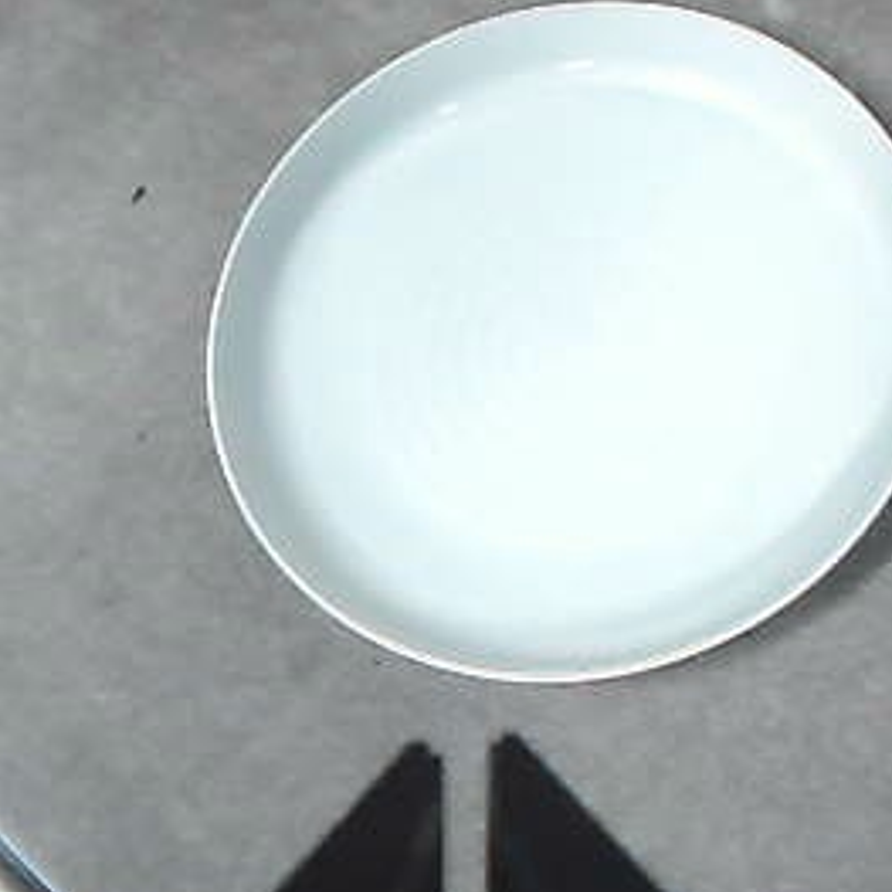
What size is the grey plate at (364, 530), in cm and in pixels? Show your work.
Physical span ≈ 18.4 cm
Edges: (315, 603), (835, 83)
Span in pixels = √((835 − 315)² + (603 − 83)²) = 735 px
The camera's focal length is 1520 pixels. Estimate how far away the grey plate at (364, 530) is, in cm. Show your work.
Distance from the camera = focal length × physical span ÷ span in pixels = 1520 × 18.4 ÷ 735 = 38.1 cm
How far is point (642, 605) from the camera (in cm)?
36.3
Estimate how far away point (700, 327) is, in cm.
38.6
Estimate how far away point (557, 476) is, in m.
0.381
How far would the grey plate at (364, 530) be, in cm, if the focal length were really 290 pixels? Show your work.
Distance from the camera = focal length × physical span ÷ span in pixels = 290 × 18.4 ÷ 735 = 7.3 cm
